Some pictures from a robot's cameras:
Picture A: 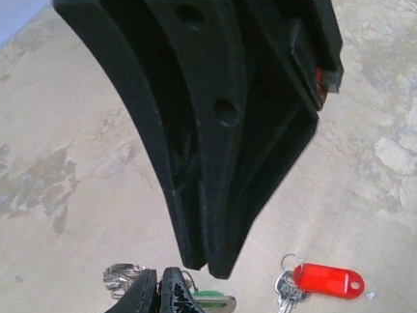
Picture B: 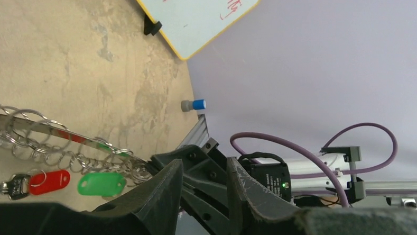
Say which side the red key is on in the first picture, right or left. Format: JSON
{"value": "right"}
